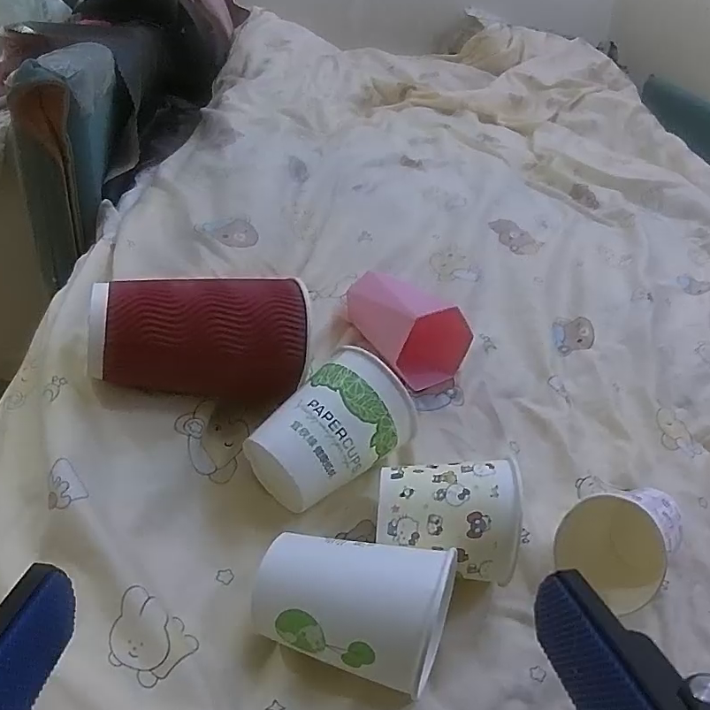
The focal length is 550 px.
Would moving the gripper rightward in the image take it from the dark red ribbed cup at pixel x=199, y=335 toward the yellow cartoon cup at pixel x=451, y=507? yes
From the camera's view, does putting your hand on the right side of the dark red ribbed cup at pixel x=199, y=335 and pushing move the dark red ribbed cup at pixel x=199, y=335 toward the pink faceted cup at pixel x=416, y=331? no
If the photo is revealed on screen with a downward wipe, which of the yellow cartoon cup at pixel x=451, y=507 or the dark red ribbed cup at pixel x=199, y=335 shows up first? the dark red ribbed cup
